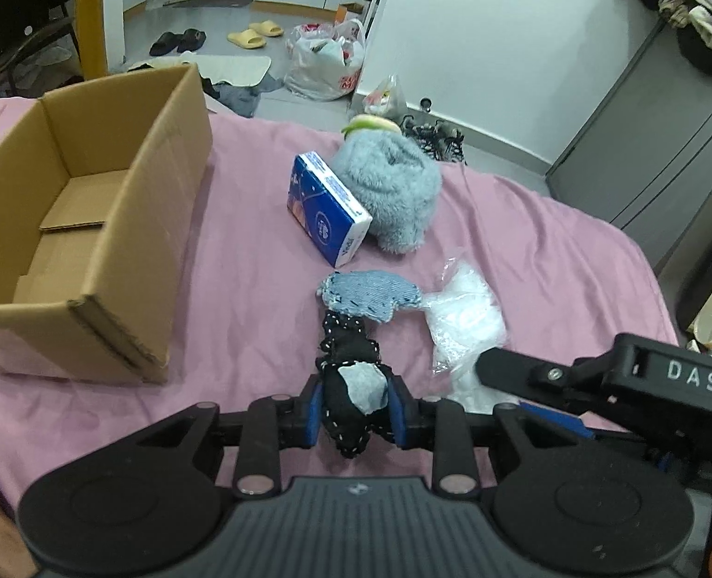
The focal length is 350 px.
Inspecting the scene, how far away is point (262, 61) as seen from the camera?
1.200 m

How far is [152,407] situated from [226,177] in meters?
0.183

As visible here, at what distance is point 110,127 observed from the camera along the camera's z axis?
198 millimetres

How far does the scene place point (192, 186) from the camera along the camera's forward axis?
0.650ft

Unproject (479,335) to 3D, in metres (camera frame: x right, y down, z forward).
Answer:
(0.079, 0.030, 0.210)

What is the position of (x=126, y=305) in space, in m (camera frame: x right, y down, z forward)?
(-0.088, 0.006, 0.111)

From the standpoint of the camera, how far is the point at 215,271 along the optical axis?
215 mm

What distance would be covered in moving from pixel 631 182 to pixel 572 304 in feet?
3.253

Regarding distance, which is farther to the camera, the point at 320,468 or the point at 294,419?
the point at 320,468

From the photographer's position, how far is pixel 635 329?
0.941ft

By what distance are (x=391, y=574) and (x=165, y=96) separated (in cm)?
27.8

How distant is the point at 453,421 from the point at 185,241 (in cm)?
18.0

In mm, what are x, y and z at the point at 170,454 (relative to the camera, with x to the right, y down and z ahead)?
(-42, 37, 63)

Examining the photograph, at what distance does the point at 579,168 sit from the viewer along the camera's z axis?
1.108 meters

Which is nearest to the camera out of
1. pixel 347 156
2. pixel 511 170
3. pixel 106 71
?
pixel 347 156

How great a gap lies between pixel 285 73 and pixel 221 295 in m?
1.331

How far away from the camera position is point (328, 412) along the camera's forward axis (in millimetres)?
131

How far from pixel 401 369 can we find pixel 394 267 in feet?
0.261

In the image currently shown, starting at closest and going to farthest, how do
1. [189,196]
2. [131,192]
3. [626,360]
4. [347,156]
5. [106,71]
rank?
[626,360]
[131,192]
[189,196]
[347,156]
[106,71]

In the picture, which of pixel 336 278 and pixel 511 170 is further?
pixel 511 170

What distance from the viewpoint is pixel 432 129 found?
973 mm

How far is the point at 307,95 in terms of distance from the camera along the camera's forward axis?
1.112m

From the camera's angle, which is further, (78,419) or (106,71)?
(106,71)
